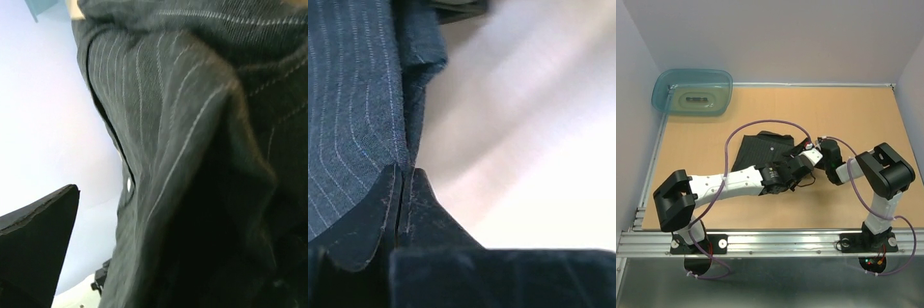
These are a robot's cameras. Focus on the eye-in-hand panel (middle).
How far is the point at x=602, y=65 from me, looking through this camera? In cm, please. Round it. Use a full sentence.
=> From the lens, the point at x=602, y=65 is about 23 centimetres away.
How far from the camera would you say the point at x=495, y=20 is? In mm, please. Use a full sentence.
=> In camera coordinates, the point at x=495, y=20 has a depth of 234 millimetres.
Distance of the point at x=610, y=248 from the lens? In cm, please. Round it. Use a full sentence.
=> Relative to the camera, the point at x=610, y=248 sits at a depth of 25 centimetres.
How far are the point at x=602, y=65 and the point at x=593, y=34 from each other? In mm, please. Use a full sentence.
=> The point at x=593, y=34 lies at a distance from the point at x=602, y=65 of about 18 millimetres.
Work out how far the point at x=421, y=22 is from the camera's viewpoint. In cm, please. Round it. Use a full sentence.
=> From the lens, the point at x=421, y=22 is about 17 centimetres away.
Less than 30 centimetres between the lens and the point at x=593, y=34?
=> Yep.
